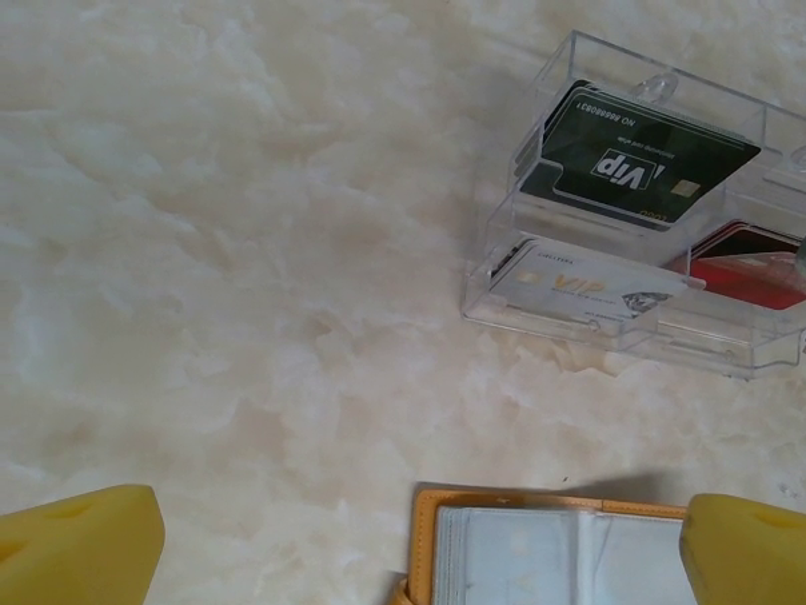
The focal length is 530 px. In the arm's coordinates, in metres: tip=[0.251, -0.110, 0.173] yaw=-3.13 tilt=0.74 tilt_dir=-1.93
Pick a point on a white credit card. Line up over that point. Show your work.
White credit card: at (553, 279)
Going straight down, the gripper lands at: (312, 472)
Gap right in the picture: about 0.109 m
Gap up in the picture: about 0.094 m
Picture right, in the arm's axes = (cos(yaw), sin(yaw)) = (cos(-3.13), sin(-3.13)) = (-1.000, -0.012)
Picture up, in the arm's axes = (-sin(yaw), cos(yaw)) = (0.012, -1.000)
Move = gap right * picture right + gap up * picture up = 0.109 * (-1.000, -0.012) + 0.094 * (0.012, -1.000) = (-0.108, -0.095) m
Target = tip + move = (0.251, -0.110) + (-0.108, -0.095) = (0.143, -0.205) m
Length of the move = sqrt((-0.108)^2 + (-0.095)^2) = 0.144 m
Lined up before the move (within 0.02 m)? 0.144 >= 0.02, so no
